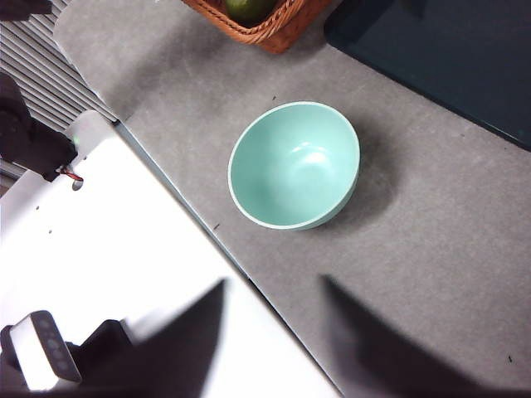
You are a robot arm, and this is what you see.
Input: How far would my fingertips travel in a straight line to get to the white platform near <125, 249>, in inches?
Output: roughly 13.7 inches
